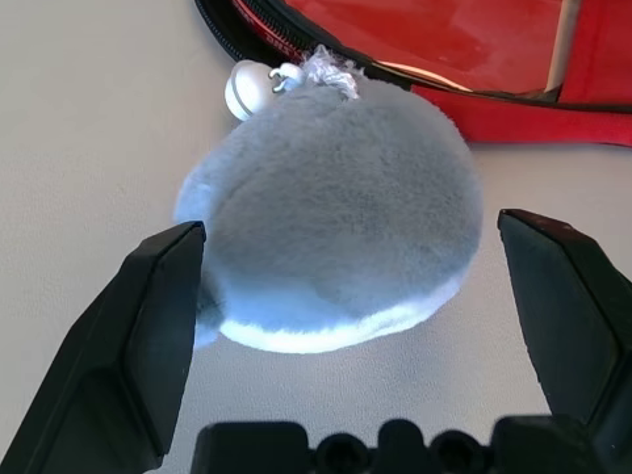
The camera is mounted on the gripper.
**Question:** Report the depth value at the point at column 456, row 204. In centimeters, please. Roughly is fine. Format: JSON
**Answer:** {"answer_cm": 13}

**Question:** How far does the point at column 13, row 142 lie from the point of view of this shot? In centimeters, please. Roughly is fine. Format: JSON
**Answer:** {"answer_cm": 19}

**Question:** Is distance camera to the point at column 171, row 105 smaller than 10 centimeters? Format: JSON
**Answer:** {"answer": false}

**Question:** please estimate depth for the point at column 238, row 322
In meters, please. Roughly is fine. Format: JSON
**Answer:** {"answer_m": 0.13}

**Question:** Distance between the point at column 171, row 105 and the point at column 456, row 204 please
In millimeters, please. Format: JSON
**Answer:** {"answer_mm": 122}

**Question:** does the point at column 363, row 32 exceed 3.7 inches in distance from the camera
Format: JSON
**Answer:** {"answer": true}

